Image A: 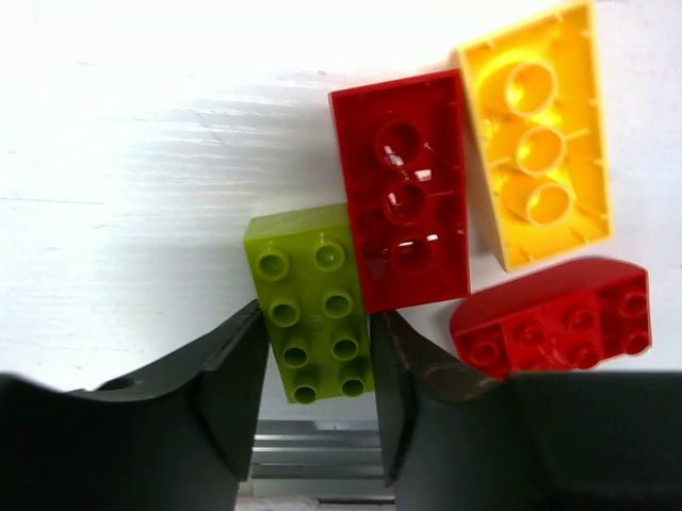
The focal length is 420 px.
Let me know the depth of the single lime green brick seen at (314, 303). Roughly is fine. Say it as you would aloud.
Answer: one hundred twenty-nine millimetres
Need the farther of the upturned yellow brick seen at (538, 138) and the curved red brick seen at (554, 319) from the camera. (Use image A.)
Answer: the curved red brick
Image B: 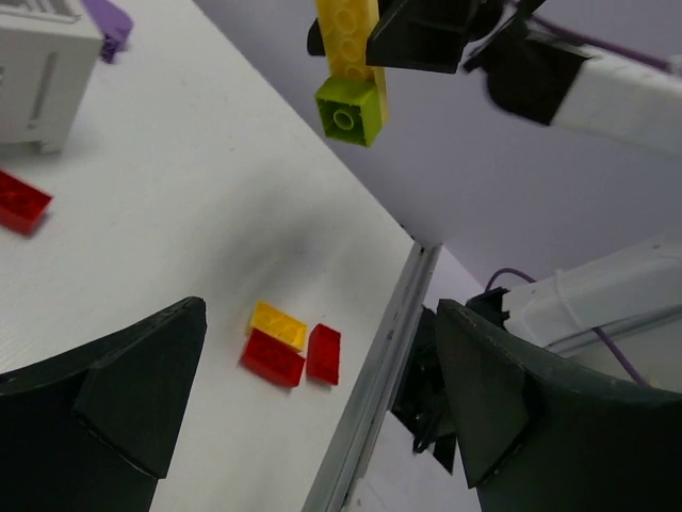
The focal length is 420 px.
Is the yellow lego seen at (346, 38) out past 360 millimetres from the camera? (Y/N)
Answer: N
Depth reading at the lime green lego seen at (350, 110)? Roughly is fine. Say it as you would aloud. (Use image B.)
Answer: two hundred thirty-one millimetres
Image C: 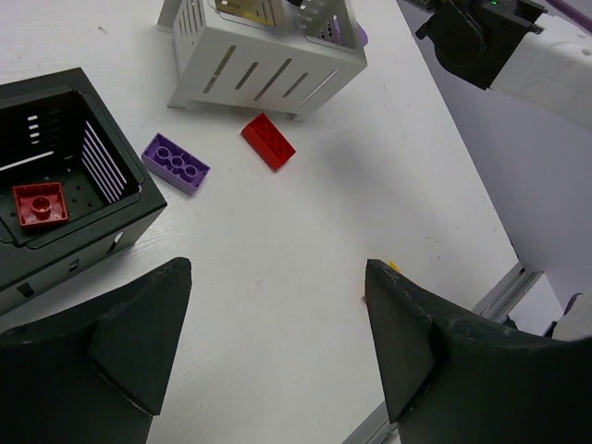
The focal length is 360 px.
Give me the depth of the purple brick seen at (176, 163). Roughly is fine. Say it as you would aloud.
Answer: three hundred eighty-four millimetres
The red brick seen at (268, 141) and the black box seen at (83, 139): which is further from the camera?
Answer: the red brick
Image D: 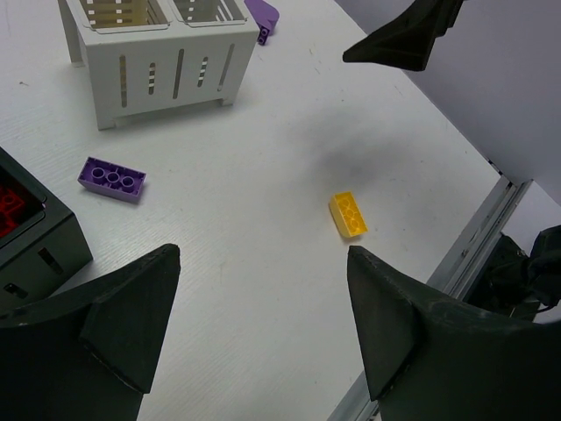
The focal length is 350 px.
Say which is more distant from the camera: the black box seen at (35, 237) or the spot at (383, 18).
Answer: the spot at (383, 18)
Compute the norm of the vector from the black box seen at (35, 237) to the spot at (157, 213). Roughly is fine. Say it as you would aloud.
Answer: one hundred seventy-two millimetres
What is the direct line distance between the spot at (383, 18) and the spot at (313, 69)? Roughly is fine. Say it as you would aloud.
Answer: two hundred fifty-one millimetres
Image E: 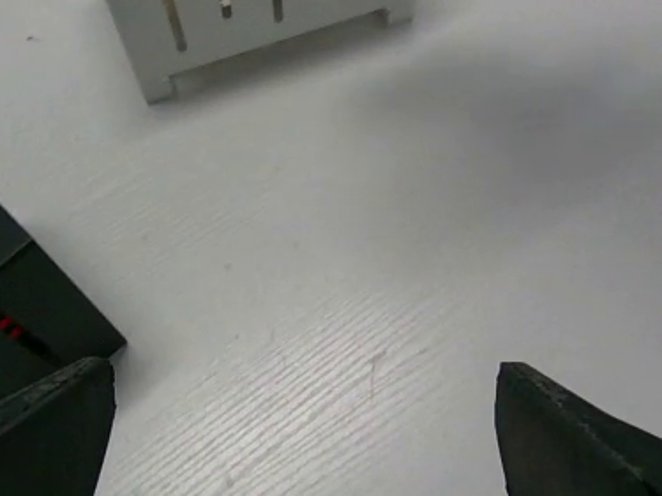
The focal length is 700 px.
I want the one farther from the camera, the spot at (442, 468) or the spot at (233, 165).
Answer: the spot at (233, 165)
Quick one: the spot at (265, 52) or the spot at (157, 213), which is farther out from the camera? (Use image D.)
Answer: the spot at (265, 52)
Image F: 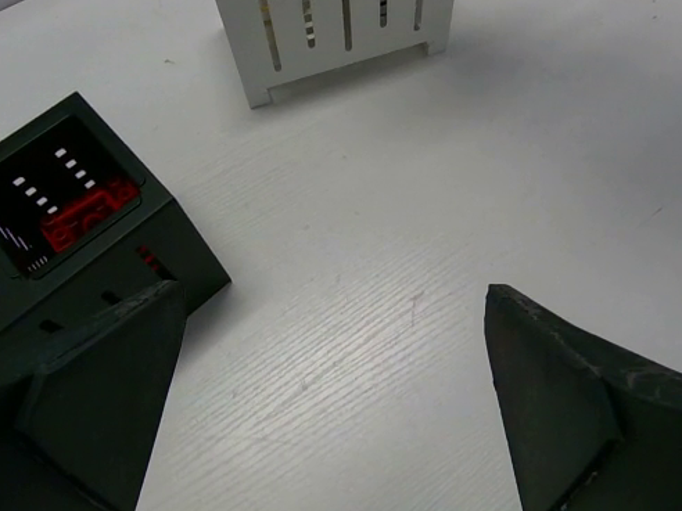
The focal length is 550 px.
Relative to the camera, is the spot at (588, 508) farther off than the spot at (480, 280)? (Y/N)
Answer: N
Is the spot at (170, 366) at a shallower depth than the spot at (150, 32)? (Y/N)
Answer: Y
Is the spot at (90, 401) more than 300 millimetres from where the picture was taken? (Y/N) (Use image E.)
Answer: N
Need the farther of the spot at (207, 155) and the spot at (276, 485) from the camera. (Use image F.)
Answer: the spot at (207, 155)
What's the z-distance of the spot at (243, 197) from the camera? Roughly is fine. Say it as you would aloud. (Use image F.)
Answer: four hundred forty-five millimetres
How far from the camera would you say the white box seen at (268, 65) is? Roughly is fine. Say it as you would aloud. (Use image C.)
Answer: three hundred seventy-three millimetres
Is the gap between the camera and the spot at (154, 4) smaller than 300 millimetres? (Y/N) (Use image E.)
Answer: N
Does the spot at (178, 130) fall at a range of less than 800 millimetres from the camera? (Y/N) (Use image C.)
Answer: Y
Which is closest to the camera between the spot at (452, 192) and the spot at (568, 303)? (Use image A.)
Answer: the spot at (452, 192)
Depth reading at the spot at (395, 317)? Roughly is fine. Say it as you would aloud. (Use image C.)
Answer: one hundred four millimetres
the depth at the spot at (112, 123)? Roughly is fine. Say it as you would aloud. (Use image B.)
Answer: four hundred thirty-five millimetres
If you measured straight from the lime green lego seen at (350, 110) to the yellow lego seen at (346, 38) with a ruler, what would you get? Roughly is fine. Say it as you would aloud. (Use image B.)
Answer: thirty-six millimetres
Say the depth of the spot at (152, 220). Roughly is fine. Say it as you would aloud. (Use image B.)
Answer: four hundred twelve millimetres
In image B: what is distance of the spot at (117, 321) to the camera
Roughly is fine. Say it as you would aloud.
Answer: three hundred forty-three millimetres
